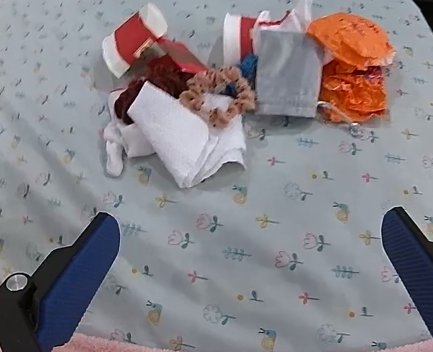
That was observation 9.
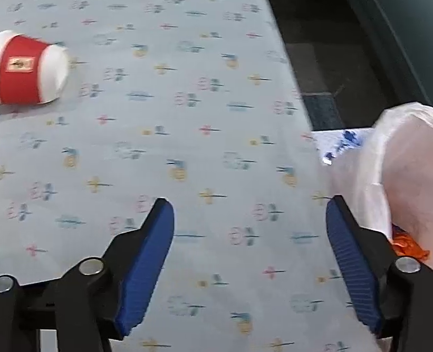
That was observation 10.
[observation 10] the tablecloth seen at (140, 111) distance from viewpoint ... 29.3 centimetres.
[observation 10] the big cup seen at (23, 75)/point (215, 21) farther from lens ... Point (215, 21).
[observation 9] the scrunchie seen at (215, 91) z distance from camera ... 34.6 centimetres.
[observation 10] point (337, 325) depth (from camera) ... 24.2 centimetres.
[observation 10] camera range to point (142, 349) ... 22.2 centimetres.
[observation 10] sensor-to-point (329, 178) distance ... 29.3 centimetres.
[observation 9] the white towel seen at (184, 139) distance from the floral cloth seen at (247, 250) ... 11.7 centimetres.
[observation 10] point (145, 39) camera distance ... 32.5 centimetres.
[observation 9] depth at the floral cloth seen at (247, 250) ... 28.3 centimetres.
